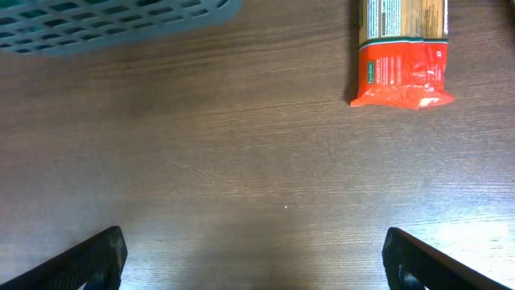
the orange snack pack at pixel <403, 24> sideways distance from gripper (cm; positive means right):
+15.1
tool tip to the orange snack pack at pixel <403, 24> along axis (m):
0.223
